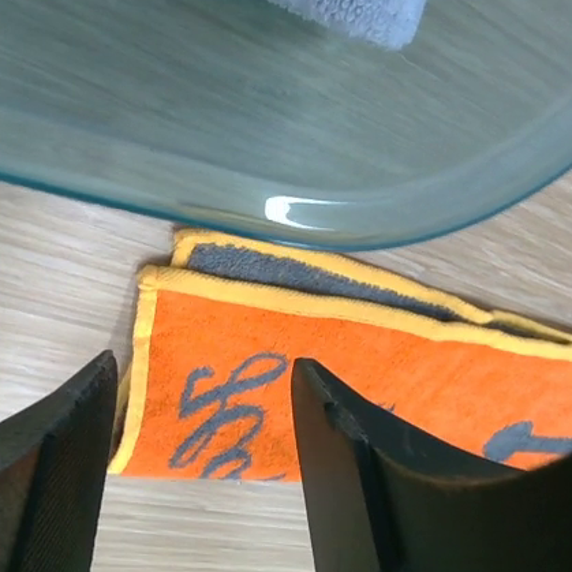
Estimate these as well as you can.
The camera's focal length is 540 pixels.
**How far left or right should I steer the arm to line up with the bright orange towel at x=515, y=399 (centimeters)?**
17.3 cm right

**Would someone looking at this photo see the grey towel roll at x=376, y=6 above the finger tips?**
yes

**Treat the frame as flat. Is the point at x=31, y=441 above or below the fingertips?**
below

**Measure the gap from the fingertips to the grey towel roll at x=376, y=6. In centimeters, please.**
approximately 9.7 cm

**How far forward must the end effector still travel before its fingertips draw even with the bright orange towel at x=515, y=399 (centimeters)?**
approximately 6.8 cm

